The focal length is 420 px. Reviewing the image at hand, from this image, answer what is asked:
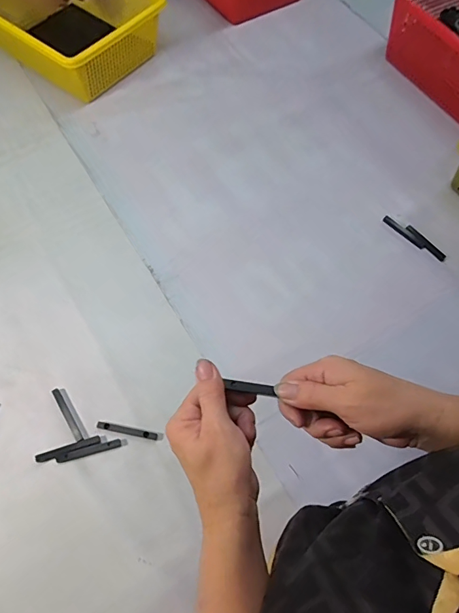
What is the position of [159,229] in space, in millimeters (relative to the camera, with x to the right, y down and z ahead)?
(-110, -121, 667)

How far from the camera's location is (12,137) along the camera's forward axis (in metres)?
0.74

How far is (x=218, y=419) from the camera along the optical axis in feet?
1.02

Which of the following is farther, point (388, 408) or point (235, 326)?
point (235, 326)

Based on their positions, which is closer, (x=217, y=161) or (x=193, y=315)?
(x=193, y=315)

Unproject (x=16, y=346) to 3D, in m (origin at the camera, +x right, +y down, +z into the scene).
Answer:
(-0.289, 0.054, 0.568)

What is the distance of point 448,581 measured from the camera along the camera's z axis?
20.6cm

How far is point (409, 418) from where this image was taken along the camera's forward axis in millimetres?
289

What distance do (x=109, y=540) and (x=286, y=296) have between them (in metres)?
0.39

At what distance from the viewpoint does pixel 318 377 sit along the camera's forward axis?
0.32 metres

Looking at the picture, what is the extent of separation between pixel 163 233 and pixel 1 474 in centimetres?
39.6

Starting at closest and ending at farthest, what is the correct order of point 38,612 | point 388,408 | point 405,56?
1. point 388,408
2. point 38,612
3. point 405,56

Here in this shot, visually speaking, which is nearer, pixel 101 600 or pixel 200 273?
pixel 101 600

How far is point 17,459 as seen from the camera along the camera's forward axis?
499 mm

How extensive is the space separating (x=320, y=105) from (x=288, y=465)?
64.9cm

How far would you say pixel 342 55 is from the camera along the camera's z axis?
0.87 metres

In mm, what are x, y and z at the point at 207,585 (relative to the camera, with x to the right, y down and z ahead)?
(-15, 193, 285)

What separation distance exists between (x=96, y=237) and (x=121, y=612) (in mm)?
494

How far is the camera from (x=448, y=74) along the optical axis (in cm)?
74.1

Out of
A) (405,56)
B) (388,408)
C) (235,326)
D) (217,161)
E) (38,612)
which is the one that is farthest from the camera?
(405,56)

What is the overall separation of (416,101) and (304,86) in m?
0.23

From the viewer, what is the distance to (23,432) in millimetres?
516

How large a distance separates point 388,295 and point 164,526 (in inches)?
17.39
